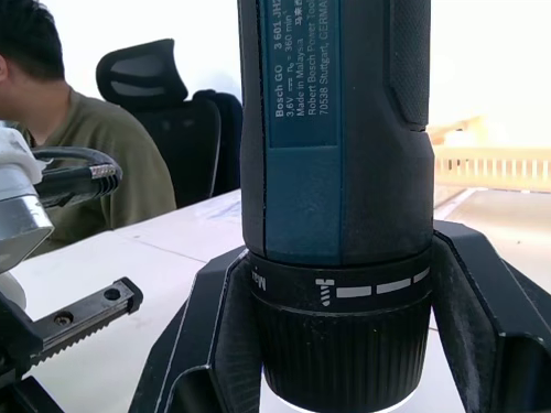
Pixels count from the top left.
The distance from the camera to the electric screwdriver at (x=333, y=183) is 7cm.
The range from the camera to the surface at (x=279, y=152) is 7cm.
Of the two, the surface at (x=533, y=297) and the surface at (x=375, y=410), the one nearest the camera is the surface at (x=533, y=297).
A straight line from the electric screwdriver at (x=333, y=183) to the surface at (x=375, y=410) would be 5cm long.
